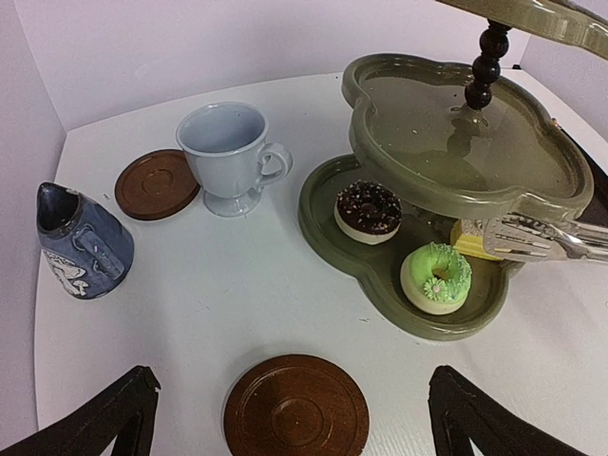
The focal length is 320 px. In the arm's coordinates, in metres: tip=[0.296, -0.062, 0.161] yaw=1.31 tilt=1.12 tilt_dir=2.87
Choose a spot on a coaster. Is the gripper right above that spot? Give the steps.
Coaster: at (296, 404)
Spot straight below the gripper: (286, 421)
Offset right in the image: about 0.007 m
Offset up in the image: about 0.013 m
Image right, in the arm's axes = (cos(yaw), sin(yaw)) = (cos(1.31), sin(1.31)) = (0.258, 0.966)
Image up, in the arm's axes = (-sin(yaw), cos(yaw)) = (-0.966, 0.258)
Move = offset right * image right + offset up * image up = 0.007 * (0.258, 0.966) + 0.013 * (-0.966, 0.258) = (-0.011, 0.010) m
Goal = tip + move = (0.296, -0.062) + (-0.011, 0.010) = (0.285, -0.052) m
Distance to move = sqrt((-0.011)^2 + 0.010^2) = 0.015 m
Lined up (within 0.02 m)? 0.015 < 0.02, so yes
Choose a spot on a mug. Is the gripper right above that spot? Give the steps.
Mug: at (222, 135)
Spot straight below the gripper: (286, 421)
Offset right in the image: about -0.073 m
Offset up in the image: about 0.257 m
Image right, in the arm's axes = (cos(yaw), sin(yaw)) = (cos(1.31), sin(1.31)) = (0.258, 0.966)
Image up, in the arm's axes = (-sin(yaw), cos(yaw)) = (-0.966, 0.258)
Move = offset right * image right + offset up * image up = -0.073 * (0.258, 0.966) + 0.257 * (-0.966, 0.258) = (-0.267, -0.004) m
Goal = tip + move = (0.296, -0.062) + (-0.267, -0.004) = (0.029, -0.066) m
Distance to move = sqrt((-0.267)^2 + (-0.004)^2) = 0.267 m
Lined up (within 0.02 m)? 0.267 >= 0.02, so no
